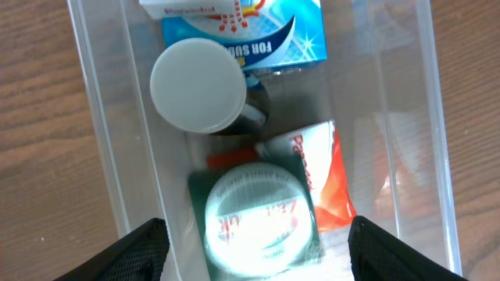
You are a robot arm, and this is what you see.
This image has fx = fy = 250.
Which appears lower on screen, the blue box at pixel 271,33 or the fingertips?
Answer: In the image, the fingertips appear lower than the blue box at pixel 271,33.
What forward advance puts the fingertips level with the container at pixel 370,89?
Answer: I'd say 12.3 centimetres.
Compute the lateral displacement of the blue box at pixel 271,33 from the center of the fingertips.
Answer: Estimate: 1.3 centimetres to the right.
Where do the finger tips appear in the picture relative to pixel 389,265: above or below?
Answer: In the picture, the finger tips are above pixel 389,265.
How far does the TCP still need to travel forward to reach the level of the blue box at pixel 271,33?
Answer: About 10.2 centimetres along the axis.
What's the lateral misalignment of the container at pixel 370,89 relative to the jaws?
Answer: It comes to 9.2 centimetres to the right.
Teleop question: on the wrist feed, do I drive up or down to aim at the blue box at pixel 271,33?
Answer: Direction: up.
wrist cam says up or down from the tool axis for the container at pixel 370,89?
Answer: I'd say up.
